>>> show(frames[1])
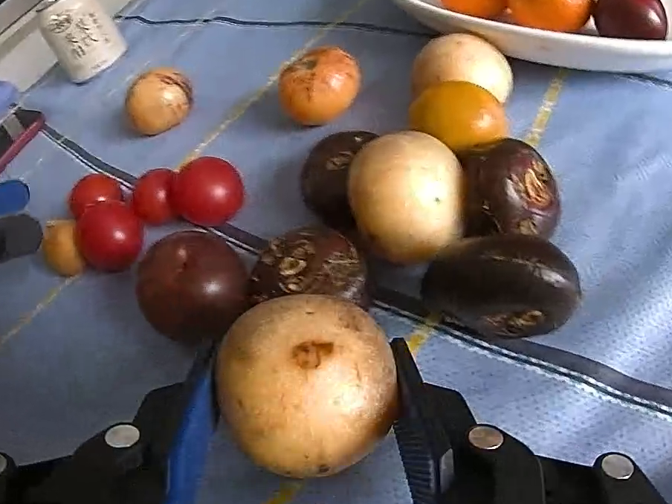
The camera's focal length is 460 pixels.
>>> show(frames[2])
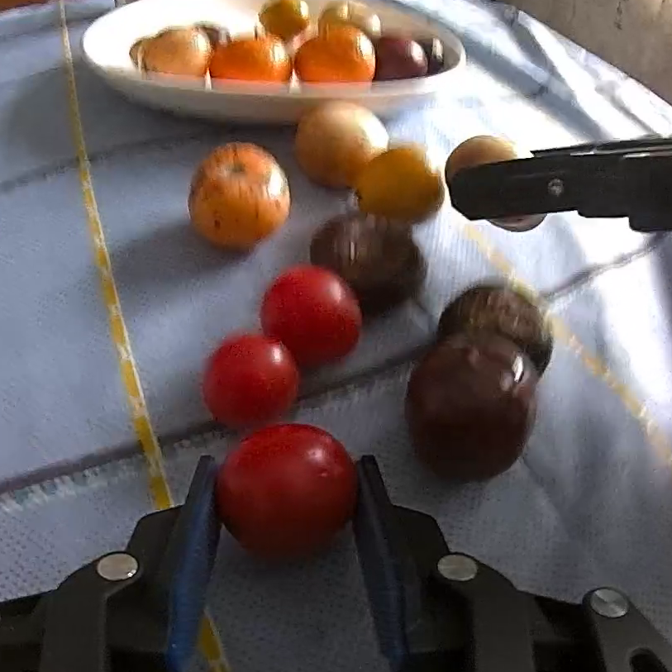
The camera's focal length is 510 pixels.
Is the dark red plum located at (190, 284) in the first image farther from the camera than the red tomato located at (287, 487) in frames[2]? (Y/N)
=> Y.
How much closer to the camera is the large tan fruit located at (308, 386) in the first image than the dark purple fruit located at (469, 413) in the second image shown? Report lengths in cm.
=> 2.8 centimetres.
